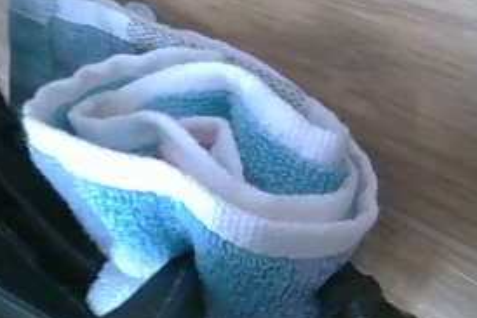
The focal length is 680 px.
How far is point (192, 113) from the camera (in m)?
0.132
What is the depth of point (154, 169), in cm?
11.5
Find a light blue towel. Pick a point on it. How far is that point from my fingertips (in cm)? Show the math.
Where the fingertips would meet: pixel (257, 271), depth ≈ 14.9 cm
Light blue towel: pixel (176, 145), depth ≈ 12.0 cm
Ahead = object depth - fingertip depth = 12.0 - 14.9 = -2.9 cm
Right of the fingertips ≈ -1.4 cm
Down from the fingertips ≈ -2.6 cm
Distance = √(ahead² + right² + down²) = √((-2.9)² + (-1.4)² + (-2.6)²) = 4.1 cm
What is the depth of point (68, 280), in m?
0.165
